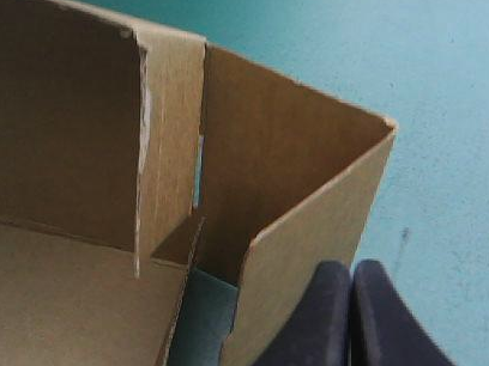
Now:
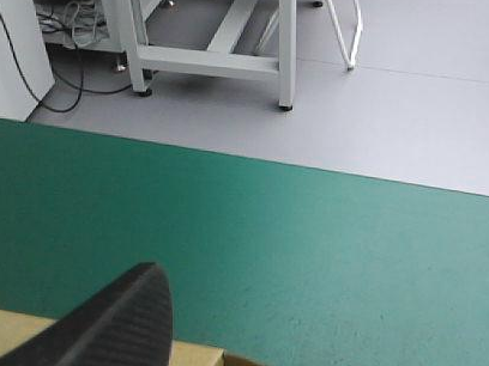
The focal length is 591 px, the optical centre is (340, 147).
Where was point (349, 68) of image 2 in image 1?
out of view
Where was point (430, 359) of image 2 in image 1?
[442, 134]
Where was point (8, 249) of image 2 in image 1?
out of view
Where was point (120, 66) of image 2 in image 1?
out of view
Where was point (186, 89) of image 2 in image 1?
out of view
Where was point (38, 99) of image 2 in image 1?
out of view
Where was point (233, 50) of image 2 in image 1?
out of view
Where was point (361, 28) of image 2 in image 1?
out of view
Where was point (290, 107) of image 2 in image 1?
out of view
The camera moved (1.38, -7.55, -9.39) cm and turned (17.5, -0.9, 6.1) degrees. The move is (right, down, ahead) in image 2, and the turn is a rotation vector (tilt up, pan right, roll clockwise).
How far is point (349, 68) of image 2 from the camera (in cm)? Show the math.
Match in image 1: out of view, so can't triangulate
Depth ≈ 245.0 cm
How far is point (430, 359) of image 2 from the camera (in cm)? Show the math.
Match in image 1: (442, 134)
Lens distortion: small
With the camera's turn undone = (442, 134) rotated by (-17.5, 0.9, -6.1) degrees = (464, 307)
Disparity in y = 307 - 359 = -52 px
Pixels from centre = 307 - 147 = 160 px
Depth = (focal length × move down - pixels from centre × move ahead) / disparity = (591 × (-7.55) - 160 × (-9.39)) / (-52) = (-4462.05 - (-1502.4)) / (-52) = -2959.65 / (-52) = 56.9 cm
